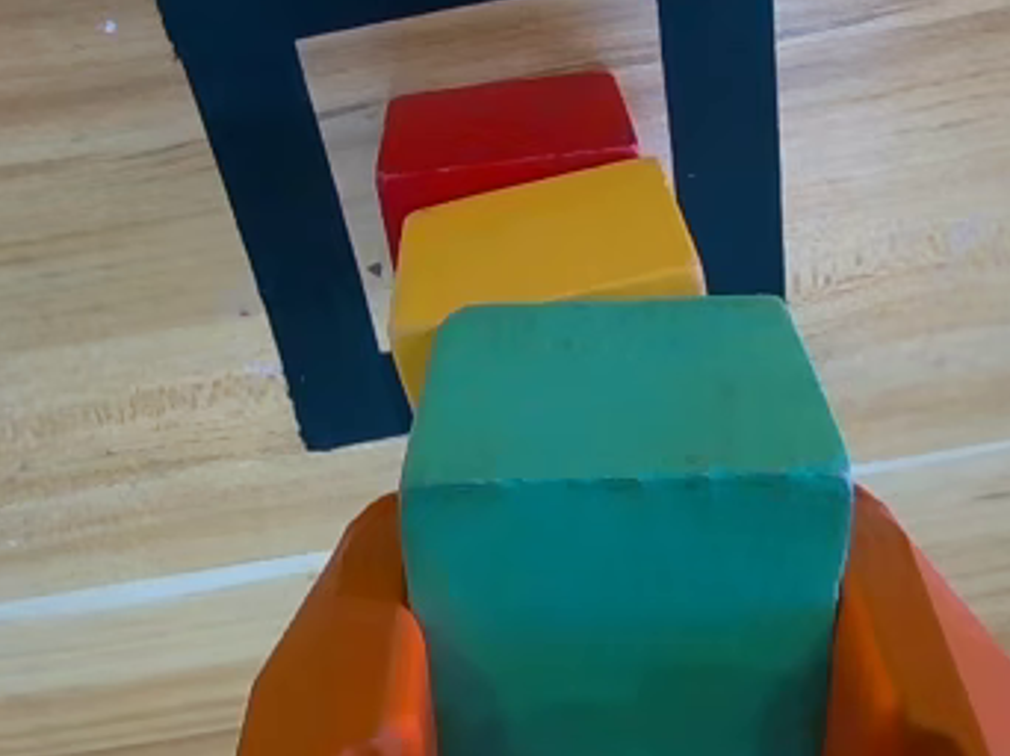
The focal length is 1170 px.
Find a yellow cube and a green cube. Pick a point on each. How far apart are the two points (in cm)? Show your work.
Yellow cube: at (592, 231), depth ~ 15.5 cm
Green cube: at (624, 485), depth ~ 10.3 cm
Difference in the image plane ~ 3.3 cm
Depth difference = 15.5 - 10.3 = 5.2 cm
Total distance = sqrt(difference in the image plane**2 + depth difference**2) = sqrt(3.3**2 + 5.2**2) = 6.2 cm
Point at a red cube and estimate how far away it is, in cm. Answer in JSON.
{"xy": [462, 143], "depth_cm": 18.0}
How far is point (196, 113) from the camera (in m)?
0.205
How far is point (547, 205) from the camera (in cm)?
16.4
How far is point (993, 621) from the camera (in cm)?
28.5
